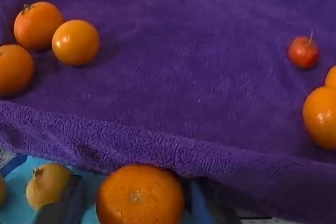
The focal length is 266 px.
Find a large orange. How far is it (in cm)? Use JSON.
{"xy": [140, 205], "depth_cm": 10.1}
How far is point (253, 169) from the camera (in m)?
0.10
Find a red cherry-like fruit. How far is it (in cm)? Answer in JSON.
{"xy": [303, 53], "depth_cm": 15.2}
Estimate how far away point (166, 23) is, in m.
0.21
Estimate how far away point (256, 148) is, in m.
0.13
